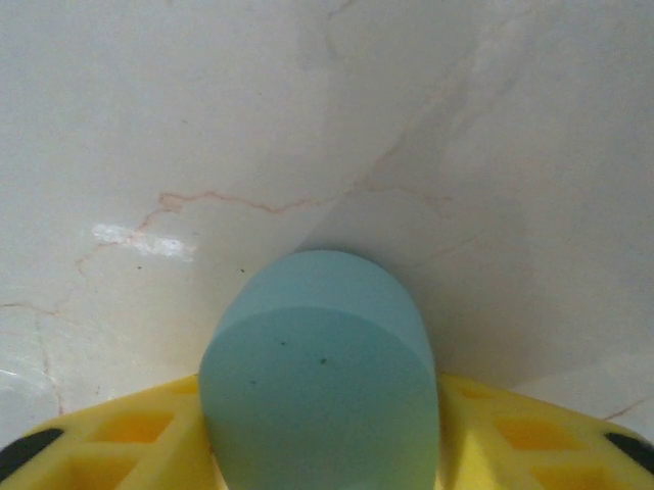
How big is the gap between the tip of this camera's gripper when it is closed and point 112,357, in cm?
5.4

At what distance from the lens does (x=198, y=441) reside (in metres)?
0.067

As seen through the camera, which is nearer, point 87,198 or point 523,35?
point 523,35

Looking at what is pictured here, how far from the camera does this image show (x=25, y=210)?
8.3 cm

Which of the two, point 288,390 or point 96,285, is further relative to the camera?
point 96,285

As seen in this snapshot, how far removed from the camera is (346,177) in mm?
72

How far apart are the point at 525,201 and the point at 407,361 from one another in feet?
0.116

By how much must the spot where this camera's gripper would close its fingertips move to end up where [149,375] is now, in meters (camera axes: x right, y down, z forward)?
(-0.045, -0.001, 0.005)

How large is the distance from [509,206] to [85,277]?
0.089 meters

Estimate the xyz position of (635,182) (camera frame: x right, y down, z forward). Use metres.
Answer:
(0.052, -0.011, 0.067)

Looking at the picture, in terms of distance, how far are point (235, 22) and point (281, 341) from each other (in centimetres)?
5.1

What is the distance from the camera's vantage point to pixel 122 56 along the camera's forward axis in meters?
0.068

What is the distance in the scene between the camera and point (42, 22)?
67mm

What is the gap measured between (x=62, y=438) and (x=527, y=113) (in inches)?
3.50

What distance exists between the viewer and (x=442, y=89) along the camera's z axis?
0.211 feet

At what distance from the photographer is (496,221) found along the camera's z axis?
7.3 centimetres

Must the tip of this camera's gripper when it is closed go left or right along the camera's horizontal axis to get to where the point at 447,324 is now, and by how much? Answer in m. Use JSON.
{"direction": "right", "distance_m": 0.024}

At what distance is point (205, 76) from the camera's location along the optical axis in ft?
0.221

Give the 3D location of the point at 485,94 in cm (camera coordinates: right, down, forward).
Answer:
(2.6, -2.4, 6.4)

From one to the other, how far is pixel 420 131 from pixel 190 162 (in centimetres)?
4.2

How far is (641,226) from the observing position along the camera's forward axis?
70mm

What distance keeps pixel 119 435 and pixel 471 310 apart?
6.9 cm

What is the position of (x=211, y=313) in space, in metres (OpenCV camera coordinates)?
(-0.025, 0.015, 0.089)

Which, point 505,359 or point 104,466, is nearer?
point 104,466
